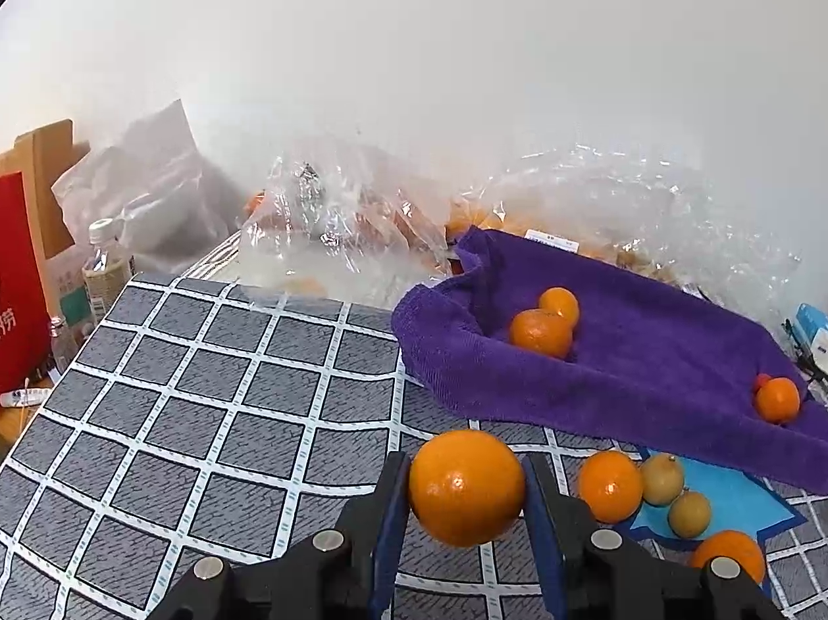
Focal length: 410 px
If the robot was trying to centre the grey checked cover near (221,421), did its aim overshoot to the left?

No

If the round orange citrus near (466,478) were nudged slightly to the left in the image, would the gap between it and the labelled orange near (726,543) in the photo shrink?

No

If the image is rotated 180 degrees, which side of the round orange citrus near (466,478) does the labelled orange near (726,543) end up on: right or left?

Left

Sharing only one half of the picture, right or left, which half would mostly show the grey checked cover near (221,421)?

Left

